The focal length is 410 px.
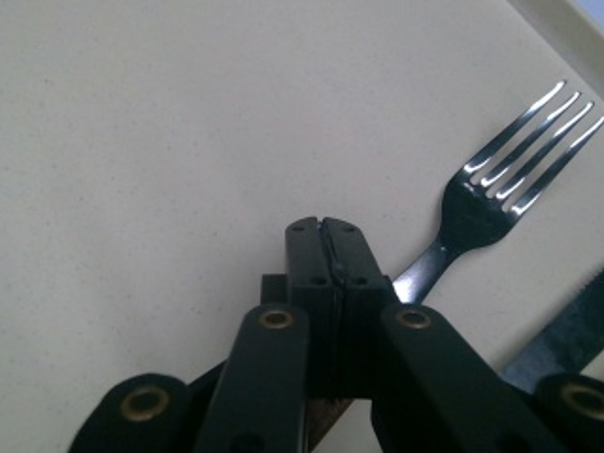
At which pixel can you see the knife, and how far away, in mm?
[603, 297], 127 mm

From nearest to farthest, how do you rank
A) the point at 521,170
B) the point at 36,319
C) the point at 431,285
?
the point at 36,319 → the point at 431,285 → the point at 521,170

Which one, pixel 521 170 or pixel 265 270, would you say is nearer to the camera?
pixel 265 270

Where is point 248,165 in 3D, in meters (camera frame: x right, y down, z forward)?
(-0.016, -0.018, 0.122)

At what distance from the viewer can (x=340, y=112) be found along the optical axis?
0.14m

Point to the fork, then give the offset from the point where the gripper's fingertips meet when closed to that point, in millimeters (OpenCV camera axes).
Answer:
(503, 184), offset (63, -21, 27)

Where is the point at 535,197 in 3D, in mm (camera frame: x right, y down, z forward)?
(78, -10, 140)

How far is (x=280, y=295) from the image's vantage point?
3.20 inches

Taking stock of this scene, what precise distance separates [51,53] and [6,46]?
13mm

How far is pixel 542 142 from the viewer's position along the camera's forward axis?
0.15m

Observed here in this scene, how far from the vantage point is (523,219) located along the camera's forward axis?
0.14m

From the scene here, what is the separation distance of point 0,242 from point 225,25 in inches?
3.84

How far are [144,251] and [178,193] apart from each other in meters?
0.02

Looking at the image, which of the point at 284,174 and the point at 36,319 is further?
the point at 284,174

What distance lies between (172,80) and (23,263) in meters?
0.07

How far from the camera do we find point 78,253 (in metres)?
0.10

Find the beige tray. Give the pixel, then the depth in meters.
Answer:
(121, 170), 0.113 meters

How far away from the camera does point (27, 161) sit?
0.11 m

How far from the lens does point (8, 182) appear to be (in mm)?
105

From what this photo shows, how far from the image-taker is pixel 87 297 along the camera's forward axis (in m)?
0.10
